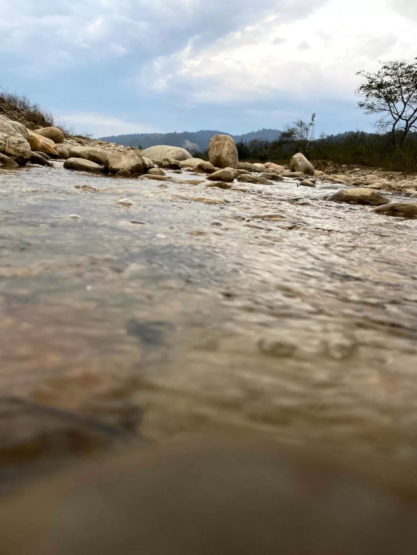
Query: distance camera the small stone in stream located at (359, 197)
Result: 9.6 feet.
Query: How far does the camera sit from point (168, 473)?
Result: 4.1 feet.
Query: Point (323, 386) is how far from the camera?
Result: 4.4 feet.
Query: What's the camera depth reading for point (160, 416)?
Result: 4.2 feet.
